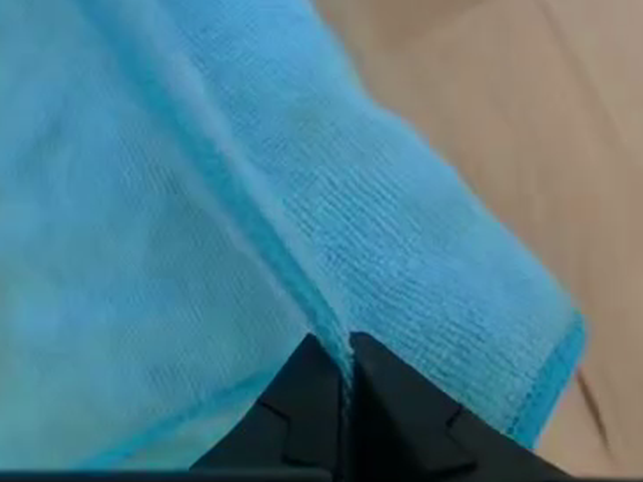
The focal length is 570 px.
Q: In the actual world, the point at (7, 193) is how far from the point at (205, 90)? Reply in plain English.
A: The vector from the point at (7, 193) to the point at (205, 90) has a length of 80 millimetres.
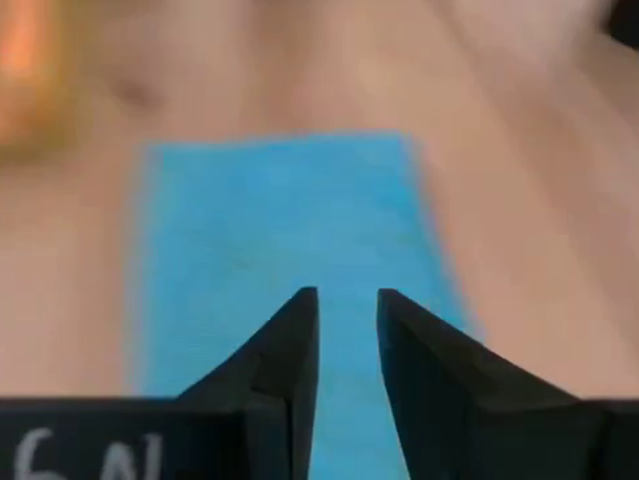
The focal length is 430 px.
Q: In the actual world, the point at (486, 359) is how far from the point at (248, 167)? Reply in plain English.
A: The vector from the point at (486, 359) to the point at (248, 167) has a length of 220 millimetres.
